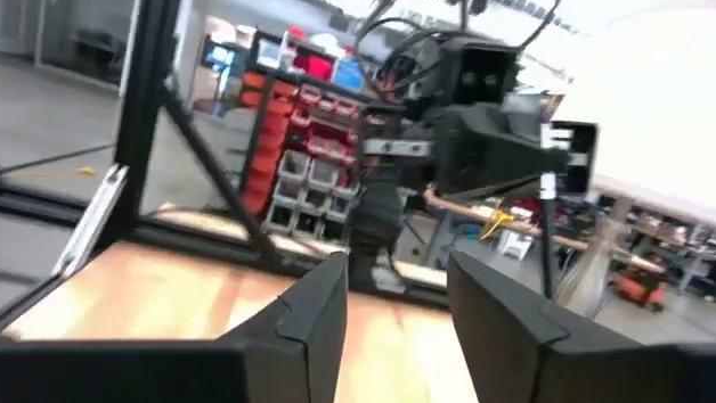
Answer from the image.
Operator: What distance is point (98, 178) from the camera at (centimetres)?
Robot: 276 centimetres
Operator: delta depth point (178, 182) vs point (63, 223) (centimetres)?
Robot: 262 centimetres
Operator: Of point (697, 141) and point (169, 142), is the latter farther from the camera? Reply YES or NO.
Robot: YES
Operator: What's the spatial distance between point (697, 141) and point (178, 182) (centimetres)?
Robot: 333 centimetres
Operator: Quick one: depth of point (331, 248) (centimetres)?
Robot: 70 centimetres
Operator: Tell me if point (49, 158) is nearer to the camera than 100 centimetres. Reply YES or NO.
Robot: NO
